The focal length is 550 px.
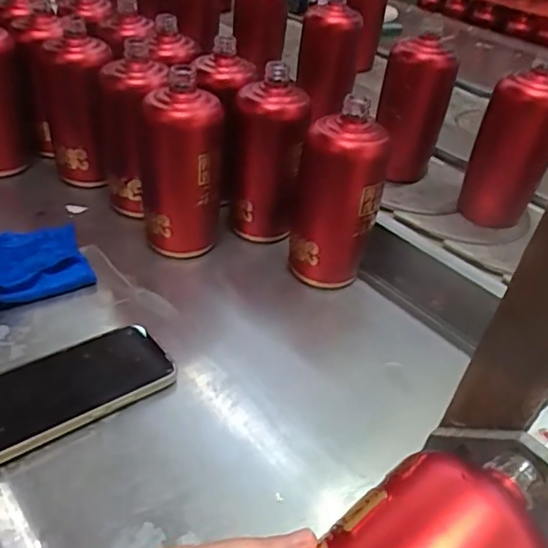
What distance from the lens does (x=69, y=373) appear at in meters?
0.430

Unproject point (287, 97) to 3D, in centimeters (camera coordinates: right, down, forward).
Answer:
(1.3, -17.4, 53.9)

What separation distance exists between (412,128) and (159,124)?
0.316 meters

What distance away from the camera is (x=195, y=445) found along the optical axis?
0.408 meters

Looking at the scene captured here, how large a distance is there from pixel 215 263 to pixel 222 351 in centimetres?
13.2

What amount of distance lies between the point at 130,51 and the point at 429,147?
1.246ft

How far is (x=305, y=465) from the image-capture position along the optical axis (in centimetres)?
40.9

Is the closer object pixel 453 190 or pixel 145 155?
pixel 145 155

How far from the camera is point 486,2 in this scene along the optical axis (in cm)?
153.7

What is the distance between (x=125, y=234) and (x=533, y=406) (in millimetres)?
459

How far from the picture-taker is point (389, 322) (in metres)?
0.553

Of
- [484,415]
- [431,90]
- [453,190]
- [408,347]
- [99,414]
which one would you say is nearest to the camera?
[484,415]

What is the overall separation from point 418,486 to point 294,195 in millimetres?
345

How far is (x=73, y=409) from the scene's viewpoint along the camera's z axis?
0.398m

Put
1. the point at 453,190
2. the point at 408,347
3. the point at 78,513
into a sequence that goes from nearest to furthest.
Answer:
the point at 78,513
the point at 408,347
the point at 453,190

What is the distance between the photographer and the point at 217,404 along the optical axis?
437 mm

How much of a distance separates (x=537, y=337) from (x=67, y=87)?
21.21 inches

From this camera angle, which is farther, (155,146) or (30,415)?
(155,146)

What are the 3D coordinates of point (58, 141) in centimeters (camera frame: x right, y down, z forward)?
(-26.0, -16.0, 66.0)

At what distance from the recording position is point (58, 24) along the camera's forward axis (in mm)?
597

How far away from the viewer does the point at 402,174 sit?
69.7cm

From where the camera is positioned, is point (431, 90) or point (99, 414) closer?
point (99, 414)

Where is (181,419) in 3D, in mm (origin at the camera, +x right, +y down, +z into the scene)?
(-72, 112, 424)
